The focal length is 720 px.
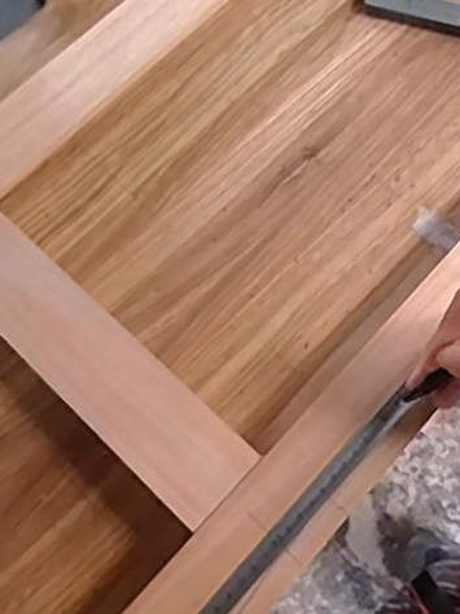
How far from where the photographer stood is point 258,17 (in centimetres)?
60.0

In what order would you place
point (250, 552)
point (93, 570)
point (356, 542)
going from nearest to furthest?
point (250, 552) → point (93, 570) → point (356, 542)

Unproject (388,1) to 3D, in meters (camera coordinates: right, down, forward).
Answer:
(0.131, -0.253, 0.582)

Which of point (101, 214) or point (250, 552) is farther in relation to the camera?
point (101, 214)

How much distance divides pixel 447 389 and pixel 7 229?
322 millimetres

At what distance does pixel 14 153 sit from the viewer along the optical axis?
543 mm

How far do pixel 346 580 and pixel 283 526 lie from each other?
92.9 centimetres

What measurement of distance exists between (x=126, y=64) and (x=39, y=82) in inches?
2.80

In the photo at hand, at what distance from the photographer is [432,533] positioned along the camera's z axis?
4.258 ft

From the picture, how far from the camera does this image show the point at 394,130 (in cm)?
55.6

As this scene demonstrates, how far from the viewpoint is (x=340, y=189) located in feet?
1.78

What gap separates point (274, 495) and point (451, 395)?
121mm

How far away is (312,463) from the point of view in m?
0.44

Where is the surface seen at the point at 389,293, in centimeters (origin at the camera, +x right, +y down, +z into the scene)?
(11.5, -1.0, 51.8)

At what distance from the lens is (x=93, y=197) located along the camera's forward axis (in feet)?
1.80

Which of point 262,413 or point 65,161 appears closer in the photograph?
point 262,413

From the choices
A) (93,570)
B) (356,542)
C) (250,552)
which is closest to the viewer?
(250,552)

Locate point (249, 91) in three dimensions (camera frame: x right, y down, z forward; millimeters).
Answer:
(16, -175, 574)

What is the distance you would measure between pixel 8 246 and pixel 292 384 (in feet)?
0.73

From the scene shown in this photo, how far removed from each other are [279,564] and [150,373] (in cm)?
14.2

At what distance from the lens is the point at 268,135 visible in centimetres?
56.1

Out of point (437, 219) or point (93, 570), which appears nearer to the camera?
point (93, 570)

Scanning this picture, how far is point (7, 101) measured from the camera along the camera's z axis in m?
0.56
